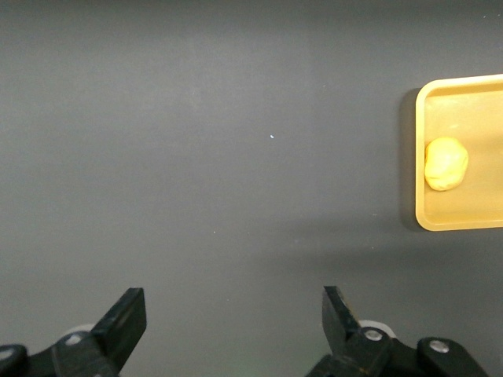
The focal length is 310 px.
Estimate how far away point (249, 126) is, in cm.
56.6
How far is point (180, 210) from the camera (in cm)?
59.8
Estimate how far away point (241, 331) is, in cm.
63.3
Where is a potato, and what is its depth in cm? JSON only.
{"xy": [447, 164], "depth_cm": 50.6}
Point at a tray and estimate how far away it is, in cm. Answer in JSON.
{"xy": [460, 224], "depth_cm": 54.7}
